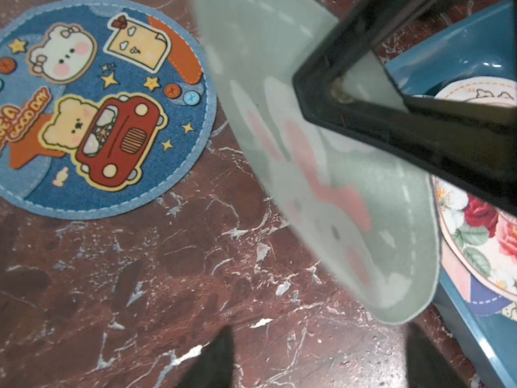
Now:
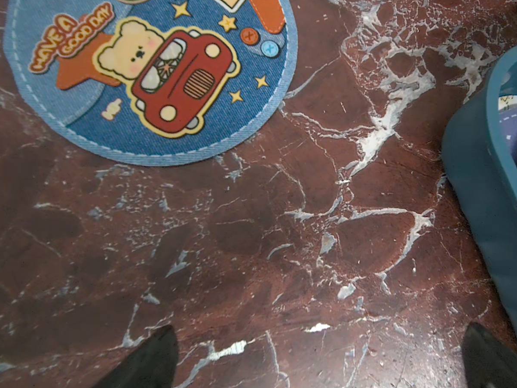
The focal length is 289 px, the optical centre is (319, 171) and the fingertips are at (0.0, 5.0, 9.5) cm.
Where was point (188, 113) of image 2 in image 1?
[127, 167]
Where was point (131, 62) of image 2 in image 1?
[72, 134]
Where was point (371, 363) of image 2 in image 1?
[311, 342]
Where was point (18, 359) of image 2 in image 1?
out of view
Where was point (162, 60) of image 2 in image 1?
[98, 126]
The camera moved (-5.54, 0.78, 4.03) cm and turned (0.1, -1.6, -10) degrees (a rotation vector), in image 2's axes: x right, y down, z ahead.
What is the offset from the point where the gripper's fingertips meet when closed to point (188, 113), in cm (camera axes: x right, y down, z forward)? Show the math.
In image 1: (127, 167)
Lens distortion: small
Corrected for the turn = (127, 167) rotated by (-0.1, 1.6, 10) degrees = (142, 136)
Disparity in x = 142 − 188 = -46 px
Pixels from centre = 142 − 319 = -177 px
Depth = (focal length × move right − pixels from centre × move ahead) ÷ disparity = (289 × (-5.54) − (-177) × 4.03) ÷ (-46) = (-1601.06 − (-713.31)) ÷ (-46) = -887.75 ÷ (-46) = 19.3 cm
Right of the camera ≈ -8.7 cm
Down from the camera ≈ -3.6 cm
From the fingertips = (right, down, depth) − fingertips = (-8.7, -3.6, 19.3) − (0.0, 5.0, 9.5) = (-8.7, -8.6, 9.8) cm
Between the fingers? no
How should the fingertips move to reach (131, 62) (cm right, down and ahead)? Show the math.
In image 1: (72, 134)
Lens distortion: small
Corrected for the turn = (72, 134) rotated by (-0.1, 1.6, 10) degrees = (95, 95)
Disparity in x = 95 − 131 = -36 px
Pixels from centre = 95 − 319 = -224 px
Depth = (focal length × move right − pixels from centre × move ahead) ÷ disparity = (289 × (-5.54) − (-224) × 4.03) ÷ (-36) = (-1601.06 − (-902.72)) ÷ (-36) = -698.34 ÷ (-36) = 19.4 cm
Right of the camera ≈ -12.6 cm
Down from the camera ≈ -6.8 cm
From the fingertips = (right, down, depth) − fingertips = (-12.6, -6.8, 19.4) − (0.0, 5.0, 9.5) = (-12.6, -11.8, 9.9) cm
Between the fingers? no
